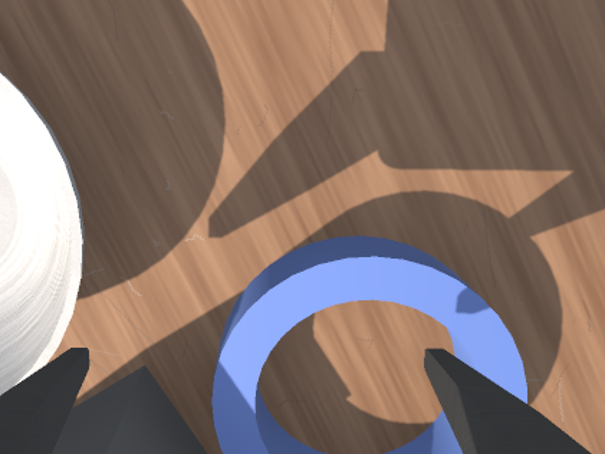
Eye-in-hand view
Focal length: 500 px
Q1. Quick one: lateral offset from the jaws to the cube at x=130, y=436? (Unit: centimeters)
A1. Left by 4.0 cm

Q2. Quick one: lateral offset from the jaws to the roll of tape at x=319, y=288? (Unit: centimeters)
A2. Right by 2.1 cm

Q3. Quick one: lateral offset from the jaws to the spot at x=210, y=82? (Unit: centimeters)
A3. Left by 1.6 cm

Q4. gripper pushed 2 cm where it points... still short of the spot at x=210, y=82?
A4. Yes

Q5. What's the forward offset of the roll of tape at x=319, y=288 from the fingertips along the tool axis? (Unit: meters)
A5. 0.016 m

